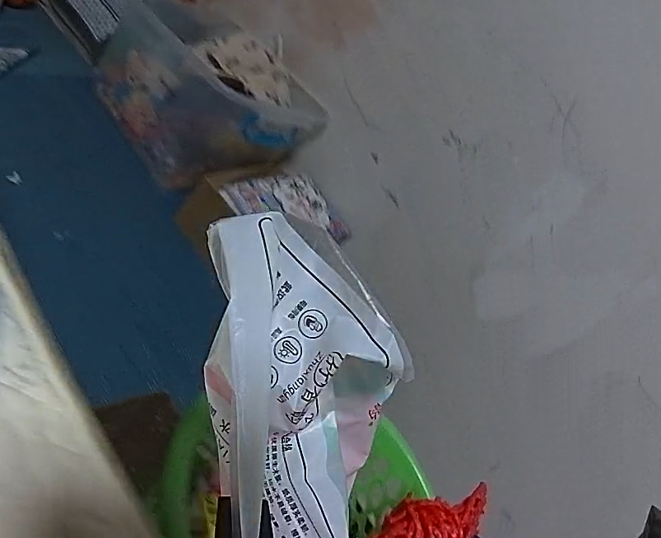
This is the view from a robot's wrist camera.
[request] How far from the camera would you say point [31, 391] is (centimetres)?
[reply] 19 centimetres.
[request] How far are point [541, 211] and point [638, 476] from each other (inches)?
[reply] 20 inches.
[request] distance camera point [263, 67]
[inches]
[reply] 36 inches.
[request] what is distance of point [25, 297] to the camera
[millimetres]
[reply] 222 millimetres.
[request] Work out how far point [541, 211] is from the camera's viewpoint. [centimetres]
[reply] 84 centimetres.
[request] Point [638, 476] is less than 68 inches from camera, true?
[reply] Yes.
